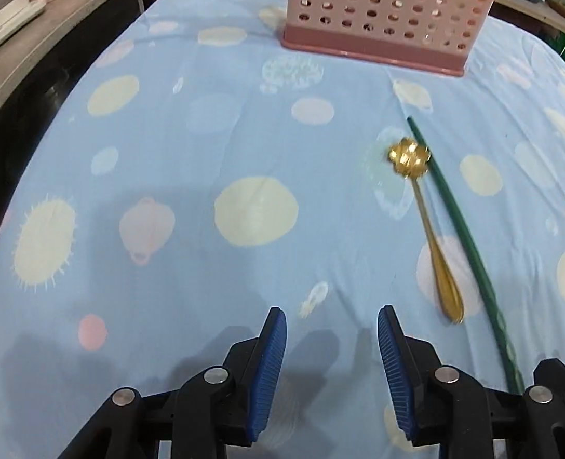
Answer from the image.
measured depth of the spot at pixel x=543, y=118:
230 millimetres
the spot at pixel x=122, y=69/the spot at pixel x=397, y=143 closer to camera:
The spot at pixel x=397, y=143
d(the spot at pixel x=371, y=106, the spot at pixel x=364, y=270):
132 millimetres
the spot at pixel x=496, y=98 depth:
238 millimetres
